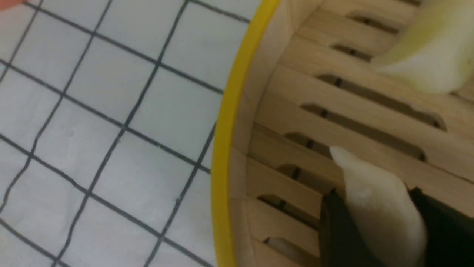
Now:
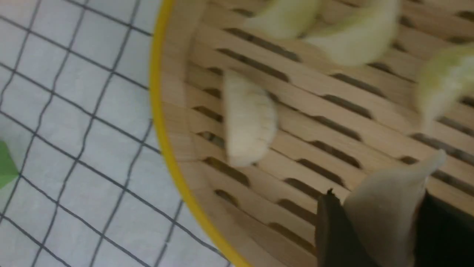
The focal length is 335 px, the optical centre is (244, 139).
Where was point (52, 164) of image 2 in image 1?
[18, 265]
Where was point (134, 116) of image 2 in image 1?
[154, 197]
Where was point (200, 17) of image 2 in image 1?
[276, 56]
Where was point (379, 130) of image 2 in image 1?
out of view
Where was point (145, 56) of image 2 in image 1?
[176, 108]
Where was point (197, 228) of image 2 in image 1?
out of view
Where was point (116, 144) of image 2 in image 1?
[122, 240]
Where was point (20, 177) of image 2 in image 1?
out of view
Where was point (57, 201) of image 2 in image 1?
out of view
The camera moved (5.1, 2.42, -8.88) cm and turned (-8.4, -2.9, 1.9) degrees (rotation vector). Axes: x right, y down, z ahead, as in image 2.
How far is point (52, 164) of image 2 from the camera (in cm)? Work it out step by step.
Same point in image 1: (18, 265)
Lens distortion: small
Corrected for the turn = (18, 265) rotated by (8.4, 2.9, -1.9) degrees = (54, 215)
Disparity in y = 215 − 164 = 51 px
Pixels from centre = 215 − 139 = 76 px
Depth = (focal length × move down − pixels from centre × move ahead) ÷ disparity = (335 × 2.42 − 76 × (-8.88)) ÷ 51 = (810.7 − (-674.88)) ÷ 51 = 1485.58 ÷ 51 = 29.1 cm
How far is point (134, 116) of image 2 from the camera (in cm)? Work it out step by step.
Same point in image 1: (154, 197)
Lens distortion: small
Corrected for the turn = (154, 197) rotated by (8.4, 2.9, -1.9) degrees = (174, 150)
Disparity in x = 174 − 134 = 40 px
Pixels from centre = 174 − 244 = -70 px
Depth = (focal length × move right − pixels from centre × move ahead) ÷ disparity = (335 × 5.1 − (-70) × (-8.88)) ÷ 40 = (1708.5 − 621.6) ÷ 40 = 1086.9 ÷ 40 = 27.2 cm
